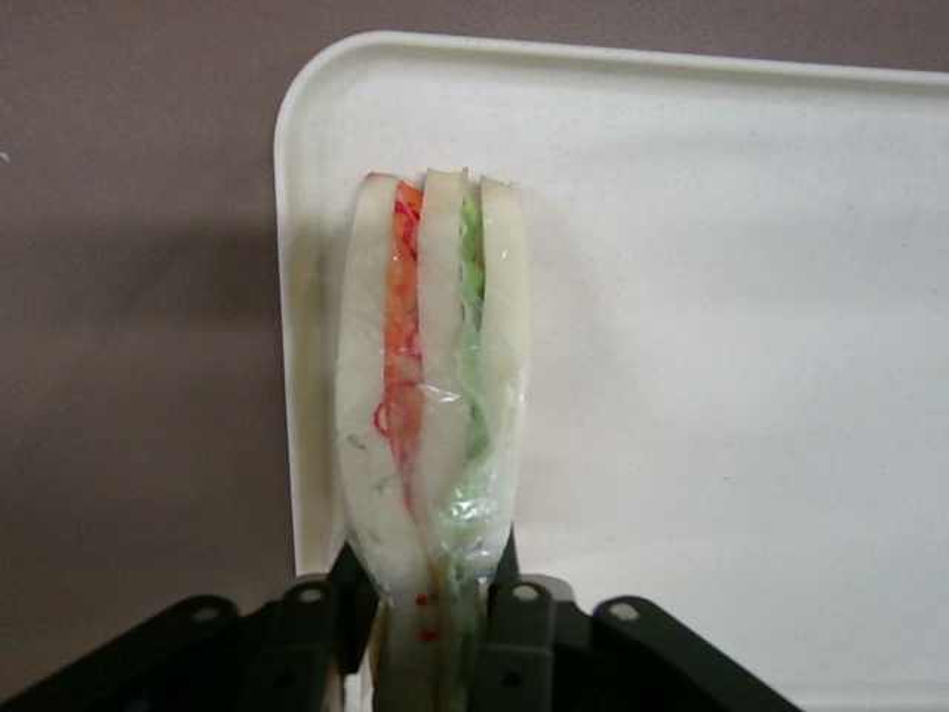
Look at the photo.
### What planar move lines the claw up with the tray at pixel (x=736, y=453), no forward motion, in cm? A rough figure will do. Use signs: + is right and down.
11, -1

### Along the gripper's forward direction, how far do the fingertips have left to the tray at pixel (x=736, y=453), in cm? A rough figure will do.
6

